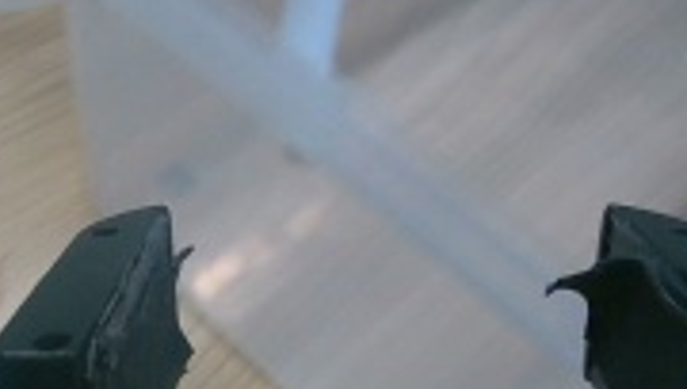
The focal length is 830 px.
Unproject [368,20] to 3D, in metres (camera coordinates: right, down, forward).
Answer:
(0.009, -0.066, 0.329)

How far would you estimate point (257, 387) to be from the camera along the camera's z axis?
217 millimetres

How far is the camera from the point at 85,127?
22.2cm

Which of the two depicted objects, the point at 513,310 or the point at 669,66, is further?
the point at 669,66

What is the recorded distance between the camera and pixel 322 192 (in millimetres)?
167

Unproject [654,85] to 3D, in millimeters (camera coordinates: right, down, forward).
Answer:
(124, -43, 338)

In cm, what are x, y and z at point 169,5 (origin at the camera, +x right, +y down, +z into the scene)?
(-3.2, -3.5, 15.7)

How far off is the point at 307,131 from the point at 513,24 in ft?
0.722

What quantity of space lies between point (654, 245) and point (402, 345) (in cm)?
14.3

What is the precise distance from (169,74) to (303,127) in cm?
4.6

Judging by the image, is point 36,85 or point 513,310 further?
point 36,85

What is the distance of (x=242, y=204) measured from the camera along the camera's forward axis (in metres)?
0.193

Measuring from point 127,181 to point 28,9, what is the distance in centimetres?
11.0

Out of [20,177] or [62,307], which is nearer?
[62,307]

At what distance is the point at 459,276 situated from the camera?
13.7cm

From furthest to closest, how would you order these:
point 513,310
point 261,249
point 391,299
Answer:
point 391,299 → point 261,249 → point 513,310

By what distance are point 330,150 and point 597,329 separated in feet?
0.189

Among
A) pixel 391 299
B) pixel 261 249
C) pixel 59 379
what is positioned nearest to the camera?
pixel 59 379

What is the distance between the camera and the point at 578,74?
1.095 feet

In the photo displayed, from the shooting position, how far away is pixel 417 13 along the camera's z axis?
339 mm

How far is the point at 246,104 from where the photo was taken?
6.05 inches

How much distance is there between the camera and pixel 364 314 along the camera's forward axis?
238 mm

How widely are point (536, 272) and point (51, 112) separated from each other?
19.4 cm
